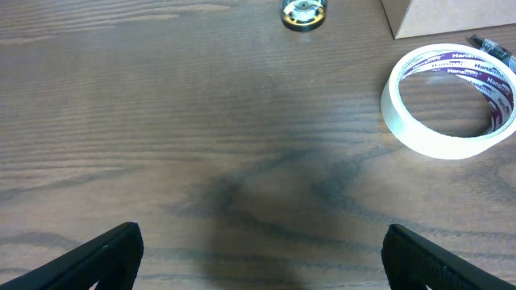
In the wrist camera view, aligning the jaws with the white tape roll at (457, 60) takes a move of 16 cm right and 4 cm up.
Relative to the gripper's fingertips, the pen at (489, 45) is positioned 20 cm right, 5 cm up and 16 cm forward.
